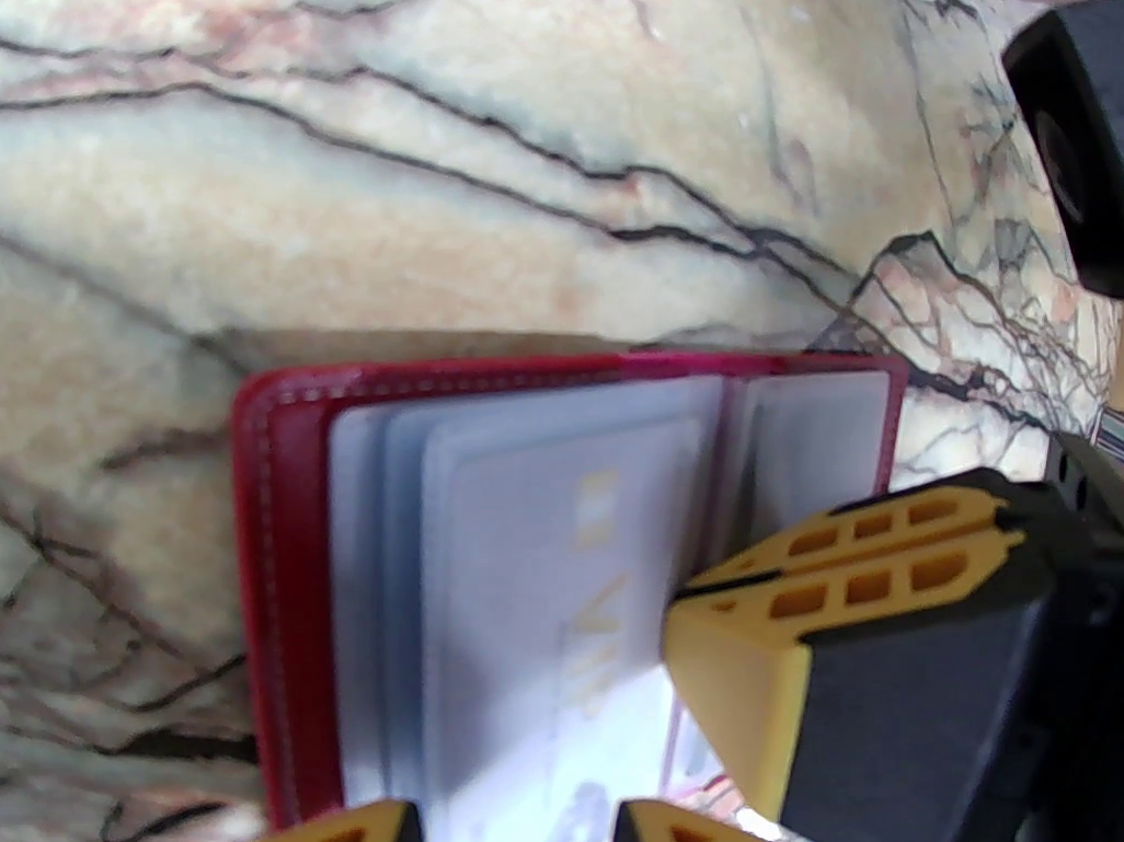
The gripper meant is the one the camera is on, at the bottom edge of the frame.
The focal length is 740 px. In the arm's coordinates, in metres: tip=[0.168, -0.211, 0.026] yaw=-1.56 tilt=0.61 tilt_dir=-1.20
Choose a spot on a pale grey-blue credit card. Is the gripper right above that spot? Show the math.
Pale grey-blue credit card: pixel (540, 607)
Spot straight below the gripper: (441, 766)
Error right in the picture ≈ 0.017 m
Error up in the picture ≈ 0.022 m
Picture right, in the arm's axes = (cos(yaw), sin(yaw)) = (cos(-1.56), sin(-1.56)) = (0.011, -1.000)
Picture up, in the arm's axes = (-sin(yaw), cos(yaw)) = (1.000, 0.011)
Move = error right × picture right + error up × picture up = 0.017 × (0.011, -1.000) + 0.022 × (1.000, 0.011) = (0.022, -0.017) m
New position = tip + move = (0.168, -0.211) + (0.022, -0.017) = (0.190, -0.228) m
Distance to move = √(0.022² + (-0.017)²) = 0.028 m
Lined up (within 0.02 m)? 0.028 ≥ 0.02, so no
